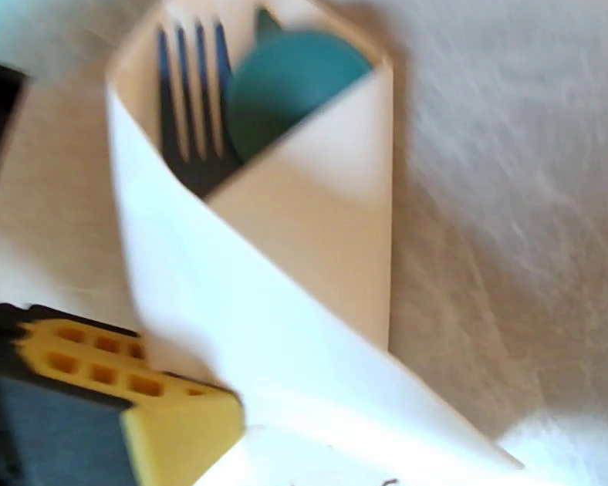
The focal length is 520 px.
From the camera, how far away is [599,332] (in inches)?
4.33

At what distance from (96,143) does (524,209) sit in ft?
0.54

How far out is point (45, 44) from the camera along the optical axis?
0.22 m

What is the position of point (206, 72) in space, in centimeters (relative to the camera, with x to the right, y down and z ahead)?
(-2.9, -5.0, 14.5)

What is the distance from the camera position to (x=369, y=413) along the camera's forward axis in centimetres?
13.4

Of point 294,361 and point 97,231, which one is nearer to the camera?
point 294,361

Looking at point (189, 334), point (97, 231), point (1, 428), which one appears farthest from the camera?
point (97, 231)

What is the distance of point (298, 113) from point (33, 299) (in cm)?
17.9

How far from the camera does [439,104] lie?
12.9 centimetres

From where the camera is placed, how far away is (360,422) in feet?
0.45

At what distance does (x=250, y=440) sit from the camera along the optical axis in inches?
6.53

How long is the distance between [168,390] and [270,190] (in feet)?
0.20

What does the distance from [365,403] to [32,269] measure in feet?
0.60

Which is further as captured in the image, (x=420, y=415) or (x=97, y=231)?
(x=97, y=231)

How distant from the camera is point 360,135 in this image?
0.13 m

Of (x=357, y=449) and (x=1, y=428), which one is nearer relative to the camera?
(x=1, y=428)

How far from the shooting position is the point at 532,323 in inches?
4.67

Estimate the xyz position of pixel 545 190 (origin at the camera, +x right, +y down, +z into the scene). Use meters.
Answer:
(0.058, -0.012, 0.116)

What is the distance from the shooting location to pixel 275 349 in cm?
13.7

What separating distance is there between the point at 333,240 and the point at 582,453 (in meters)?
0.09

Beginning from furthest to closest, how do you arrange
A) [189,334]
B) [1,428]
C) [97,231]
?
[97,231], [189,334], [1,428]

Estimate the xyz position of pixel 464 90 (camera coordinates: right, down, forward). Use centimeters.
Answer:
(4.1, -3.9, 12.5)

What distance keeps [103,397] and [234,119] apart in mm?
82
